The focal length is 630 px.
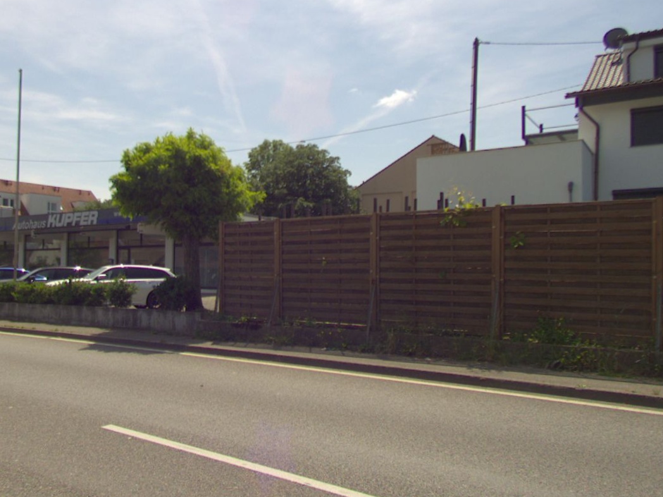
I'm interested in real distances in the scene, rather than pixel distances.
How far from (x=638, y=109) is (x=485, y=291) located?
1505 centimetres

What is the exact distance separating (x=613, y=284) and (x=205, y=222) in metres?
7.70

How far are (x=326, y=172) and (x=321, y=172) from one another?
1.74 feet

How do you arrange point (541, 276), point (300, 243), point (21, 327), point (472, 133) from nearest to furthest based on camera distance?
point (541, 276)
point (300, 243)
point (21, 327)
point (472, 133)

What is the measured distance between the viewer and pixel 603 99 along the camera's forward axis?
2175cm

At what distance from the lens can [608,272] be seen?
29.0 ft

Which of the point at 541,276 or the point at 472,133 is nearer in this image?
the point at 541,276

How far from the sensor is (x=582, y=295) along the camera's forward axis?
8.94 m

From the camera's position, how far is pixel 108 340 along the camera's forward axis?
38.3 ft

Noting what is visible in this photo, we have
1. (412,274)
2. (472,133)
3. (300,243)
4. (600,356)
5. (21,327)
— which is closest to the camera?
(600,356)

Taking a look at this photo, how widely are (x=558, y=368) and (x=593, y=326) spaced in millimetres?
755

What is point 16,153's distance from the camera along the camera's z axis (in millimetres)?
17344

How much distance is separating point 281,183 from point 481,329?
43.9 metres

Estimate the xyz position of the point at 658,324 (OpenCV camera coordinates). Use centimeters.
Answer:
(385, 90, 847)

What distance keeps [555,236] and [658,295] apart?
4.39ft

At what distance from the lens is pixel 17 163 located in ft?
56.9

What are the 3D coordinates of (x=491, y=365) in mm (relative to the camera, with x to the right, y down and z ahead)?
(2069, 1519, 8953)

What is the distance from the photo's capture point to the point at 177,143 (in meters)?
12.6

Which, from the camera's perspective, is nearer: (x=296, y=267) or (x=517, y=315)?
(x=517, y=315)

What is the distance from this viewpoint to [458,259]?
31.9 feet

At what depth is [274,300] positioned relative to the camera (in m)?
11.2

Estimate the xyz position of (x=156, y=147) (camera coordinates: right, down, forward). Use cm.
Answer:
(-378, -215, 1330)

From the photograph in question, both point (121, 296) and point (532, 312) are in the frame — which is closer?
point (532, 312)
